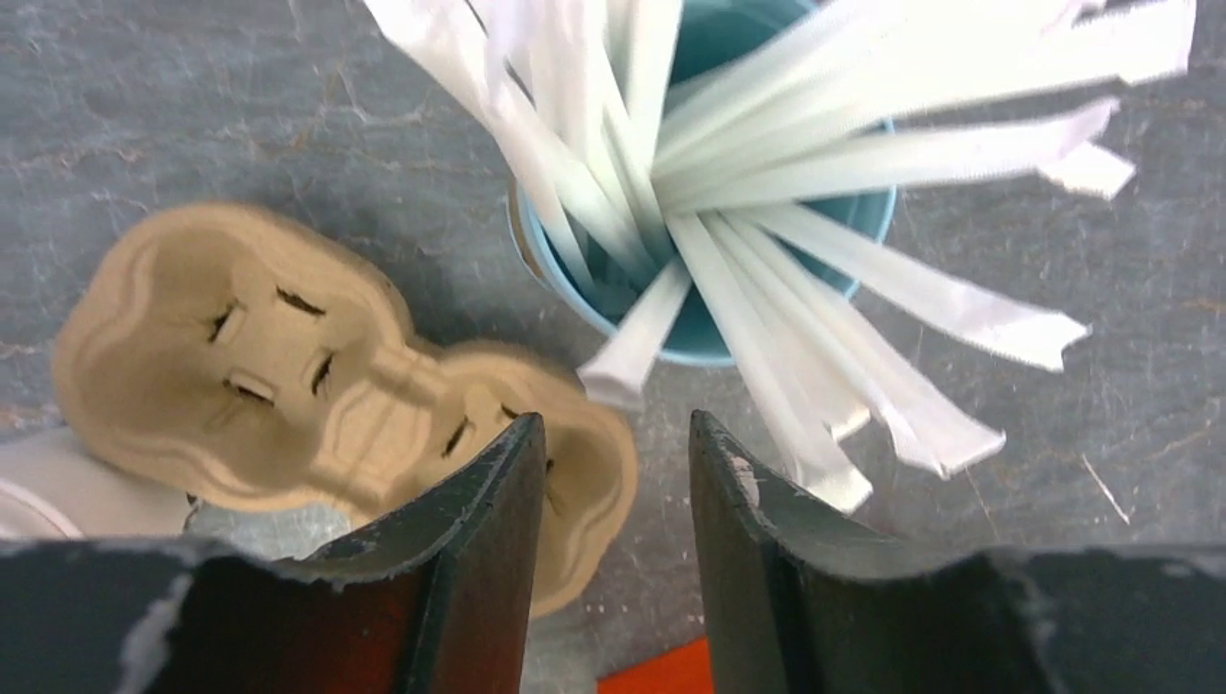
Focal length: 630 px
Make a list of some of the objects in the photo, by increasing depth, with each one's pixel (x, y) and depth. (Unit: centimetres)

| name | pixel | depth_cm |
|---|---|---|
| white paper-wrapped straw | [616, 376] | 13.1 |
| white paper-wrapped straw | [1090, 168] | 13.6 |
| white paper-wrapped straw | [639, 125] | 17.7 |
| brown cardboard cup carrier | [230, 356] | 26.3 |

